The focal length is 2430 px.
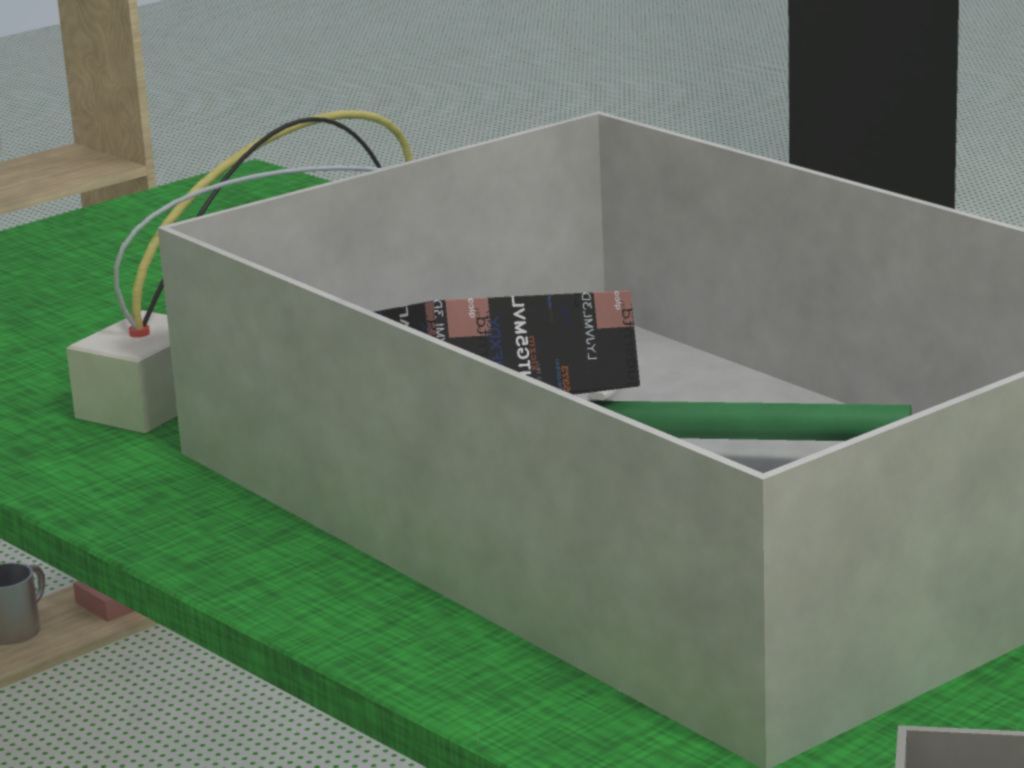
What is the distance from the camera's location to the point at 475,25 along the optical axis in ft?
19.98

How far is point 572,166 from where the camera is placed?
6.224 feet

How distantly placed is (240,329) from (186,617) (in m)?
0.21

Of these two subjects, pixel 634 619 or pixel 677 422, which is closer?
pixel 634 619

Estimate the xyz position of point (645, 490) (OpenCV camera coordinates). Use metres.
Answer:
(0.072, 0.058, 1.318)

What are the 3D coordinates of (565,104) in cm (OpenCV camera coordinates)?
(11.8, -61.5, 535.0)

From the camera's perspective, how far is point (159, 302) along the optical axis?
6.725 ft

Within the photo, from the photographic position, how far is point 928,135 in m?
4.12

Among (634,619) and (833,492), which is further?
(634,619)

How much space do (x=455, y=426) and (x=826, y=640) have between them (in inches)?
10.79

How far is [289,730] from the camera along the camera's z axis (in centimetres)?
283.2

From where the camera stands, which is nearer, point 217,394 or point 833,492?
point 833,492

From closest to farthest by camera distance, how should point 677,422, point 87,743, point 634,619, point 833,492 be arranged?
1. point 833,492
2. point 634,619
3. point 677,422
4. point 87,743

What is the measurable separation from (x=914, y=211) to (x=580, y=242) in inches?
13.62

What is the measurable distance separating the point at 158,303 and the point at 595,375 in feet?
1.81

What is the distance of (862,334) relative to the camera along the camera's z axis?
172.9 centimetres

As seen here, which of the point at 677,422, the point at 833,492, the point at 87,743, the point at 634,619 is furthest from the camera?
the point at 87,743

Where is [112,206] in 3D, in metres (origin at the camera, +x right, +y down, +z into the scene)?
(-0.380, -0.169, 2.313)

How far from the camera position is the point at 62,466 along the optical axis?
5.681 feet

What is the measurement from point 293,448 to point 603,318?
0.740ft

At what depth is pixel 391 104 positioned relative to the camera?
213.42 inches

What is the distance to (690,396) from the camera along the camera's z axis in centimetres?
179.0

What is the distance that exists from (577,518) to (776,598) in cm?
15.2
